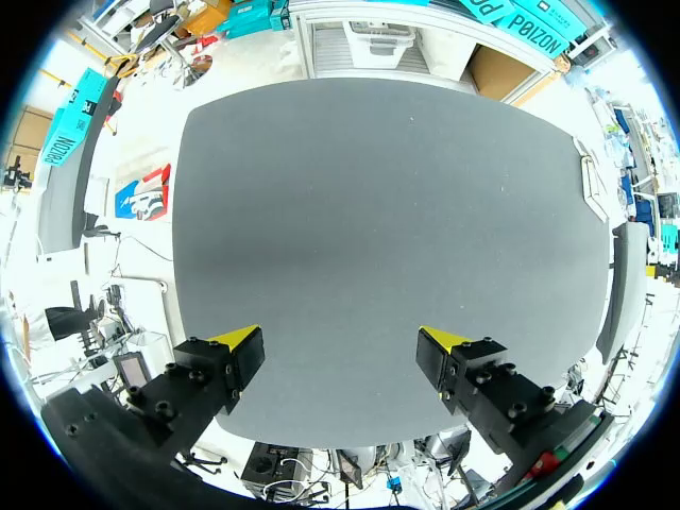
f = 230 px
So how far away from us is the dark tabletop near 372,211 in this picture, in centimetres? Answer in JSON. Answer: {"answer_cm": 31.3}
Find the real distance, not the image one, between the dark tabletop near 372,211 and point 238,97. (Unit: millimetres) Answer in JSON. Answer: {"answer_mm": 324}
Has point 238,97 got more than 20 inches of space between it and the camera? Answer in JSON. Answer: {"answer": false}
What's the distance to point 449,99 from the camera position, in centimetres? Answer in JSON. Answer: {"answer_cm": 30.5}
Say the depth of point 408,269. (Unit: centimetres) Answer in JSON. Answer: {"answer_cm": 31.5}
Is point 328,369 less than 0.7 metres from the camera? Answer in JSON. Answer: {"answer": true}
